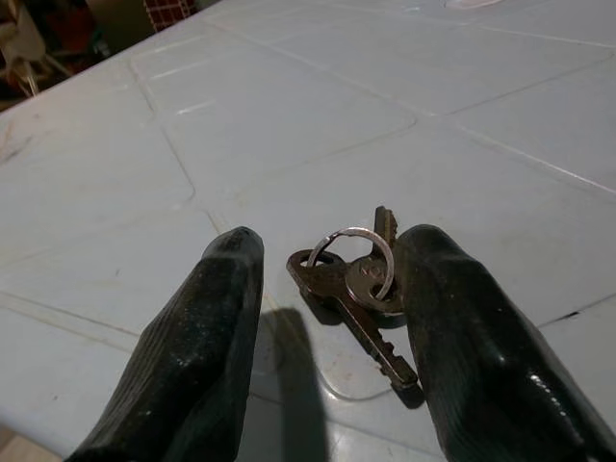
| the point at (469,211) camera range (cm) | 13.3 |
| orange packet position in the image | Orange packet not visible. |
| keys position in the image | (361,290) |
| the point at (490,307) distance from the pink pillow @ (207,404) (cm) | Not in the image. |
